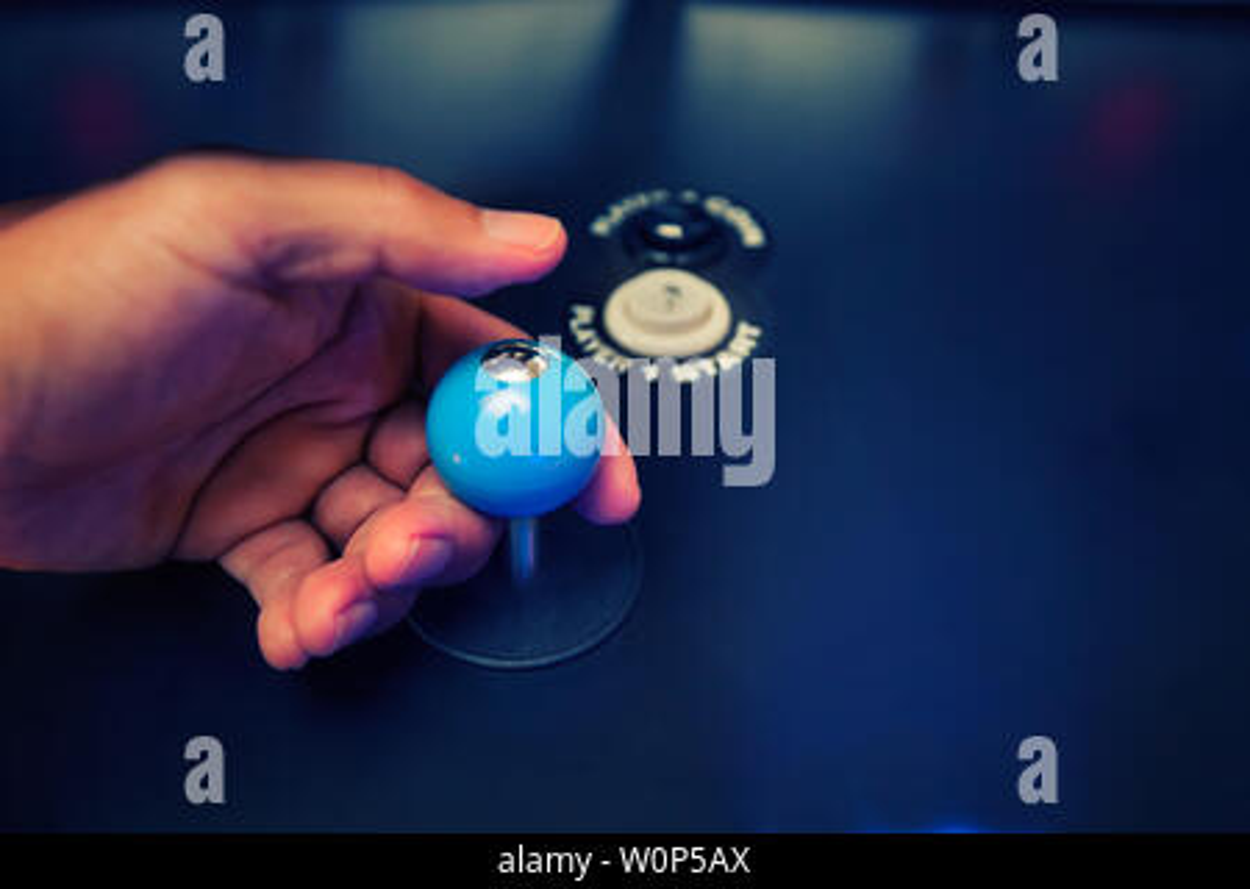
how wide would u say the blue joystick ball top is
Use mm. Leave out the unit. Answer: 35
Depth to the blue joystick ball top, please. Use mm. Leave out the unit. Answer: 338
